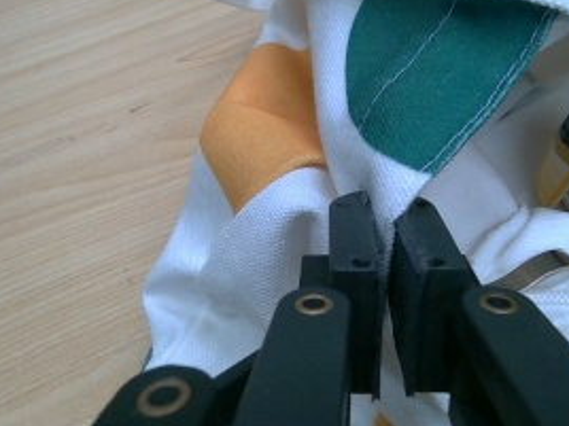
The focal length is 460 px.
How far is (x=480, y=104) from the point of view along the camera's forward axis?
8.6cm

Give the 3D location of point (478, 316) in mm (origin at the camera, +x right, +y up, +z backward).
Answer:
(28, -15, -65)

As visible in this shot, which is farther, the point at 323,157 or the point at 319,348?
the point at 323,157

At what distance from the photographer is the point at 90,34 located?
0.948 feet

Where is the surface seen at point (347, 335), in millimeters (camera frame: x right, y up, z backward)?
(9, -17, -63)

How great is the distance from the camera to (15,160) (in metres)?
0.235

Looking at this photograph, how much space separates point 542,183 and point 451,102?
9.9cm

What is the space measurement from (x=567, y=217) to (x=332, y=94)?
3.04 inches

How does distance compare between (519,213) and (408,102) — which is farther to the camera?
(519,213)

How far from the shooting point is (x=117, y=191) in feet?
0.700

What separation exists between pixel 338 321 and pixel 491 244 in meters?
0.065

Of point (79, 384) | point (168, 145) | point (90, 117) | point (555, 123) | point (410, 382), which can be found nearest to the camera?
point (410, 382)

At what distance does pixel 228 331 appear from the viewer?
14.9 cm

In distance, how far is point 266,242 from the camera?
10.6 cm

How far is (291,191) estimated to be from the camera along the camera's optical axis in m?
0.104

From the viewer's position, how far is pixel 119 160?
0.735 ft

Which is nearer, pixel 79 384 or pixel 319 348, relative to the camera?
pixel 319 348

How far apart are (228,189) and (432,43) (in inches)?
2.63

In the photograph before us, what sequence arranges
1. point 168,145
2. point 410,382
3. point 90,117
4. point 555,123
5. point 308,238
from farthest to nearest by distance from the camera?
point 90,117, point 168,145, point 555,123, point 308,238, point 410,382

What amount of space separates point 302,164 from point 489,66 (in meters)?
0.047

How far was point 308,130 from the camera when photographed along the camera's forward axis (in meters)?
0.125

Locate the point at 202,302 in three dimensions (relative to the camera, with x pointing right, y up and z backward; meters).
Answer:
(-0.027, -0.030, -0.158)

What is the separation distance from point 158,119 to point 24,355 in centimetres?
11.9
